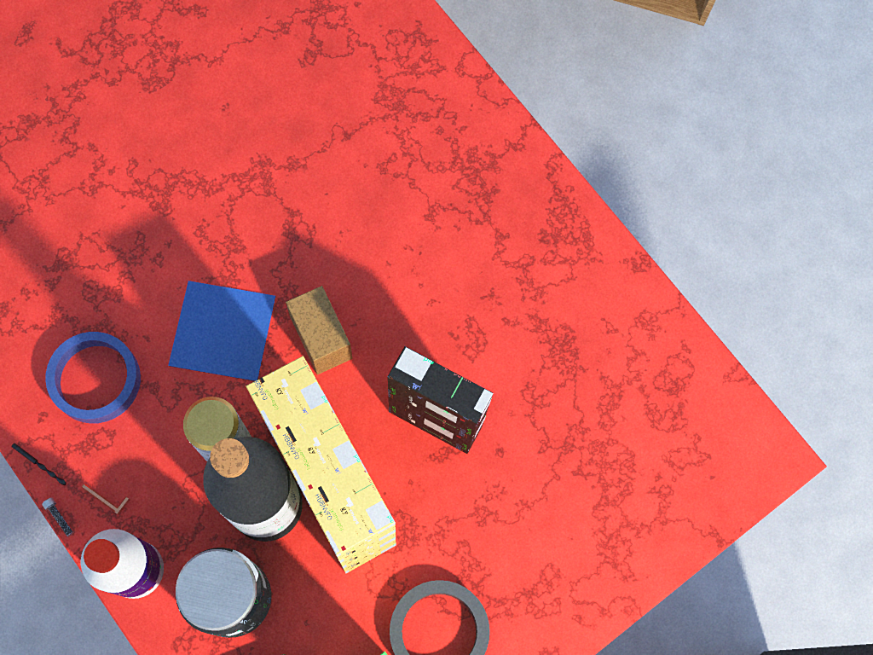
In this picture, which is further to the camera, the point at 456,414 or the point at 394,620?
the point at 394,620

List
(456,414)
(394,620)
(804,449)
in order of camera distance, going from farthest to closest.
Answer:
(804,449) → (394,620) → (456,414)

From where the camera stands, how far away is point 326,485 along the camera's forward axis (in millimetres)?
1114

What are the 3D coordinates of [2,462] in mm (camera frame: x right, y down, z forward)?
(-739, 230, 2118)

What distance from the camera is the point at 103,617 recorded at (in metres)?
2.054

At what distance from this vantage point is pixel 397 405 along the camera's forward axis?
1281 millimetres

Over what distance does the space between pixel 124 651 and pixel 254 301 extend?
0.929m

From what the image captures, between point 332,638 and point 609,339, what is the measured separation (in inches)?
17.16

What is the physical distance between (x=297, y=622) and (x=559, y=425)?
0.345m

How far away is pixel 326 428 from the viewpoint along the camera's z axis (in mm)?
1128

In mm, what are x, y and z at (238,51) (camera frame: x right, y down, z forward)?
(-231, -321, 1450)

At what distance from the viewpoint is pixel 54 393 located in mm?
1311

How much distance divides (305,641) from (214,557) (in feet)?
0.544

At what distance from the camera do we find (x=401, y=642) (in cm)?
125.2

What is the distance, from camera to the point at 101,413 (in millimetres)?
1306

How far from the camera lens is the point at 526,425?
1340mm

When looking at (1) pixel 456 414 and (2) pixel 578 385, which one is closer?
(1) pixel 456 414

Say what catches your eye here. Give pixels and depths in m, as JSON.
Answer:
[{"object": "bottle", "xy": [122, 564], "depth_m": 1.158}, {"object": "box", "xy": [436, 400], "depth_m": 1.173}]
